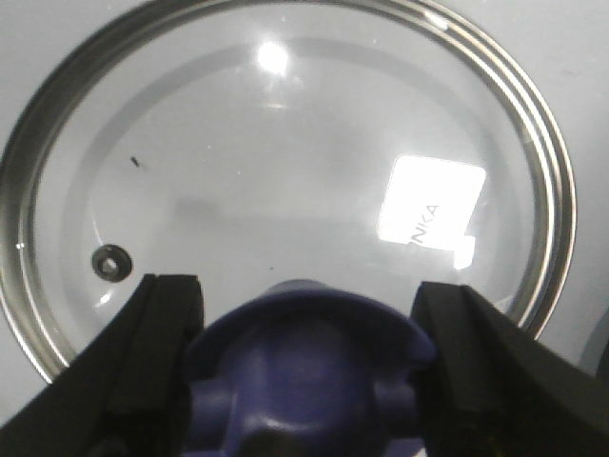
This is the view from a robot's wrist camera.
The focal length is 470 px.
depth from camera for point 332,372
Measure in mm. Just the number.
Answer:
107
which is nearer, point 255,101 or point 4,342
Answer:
point 255,101
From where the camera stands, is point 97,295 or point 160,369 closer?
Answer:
point 160,369
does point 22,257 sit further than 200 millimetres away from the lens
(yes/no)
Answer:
No
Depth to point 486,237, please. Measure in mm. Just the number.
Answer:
176
